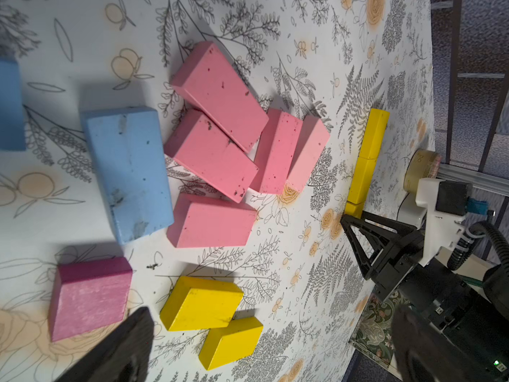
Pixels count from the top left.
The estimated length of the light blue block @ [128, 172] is 6.1 centimetres.
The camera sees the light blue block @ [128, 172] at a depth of 11.4 centimetres.
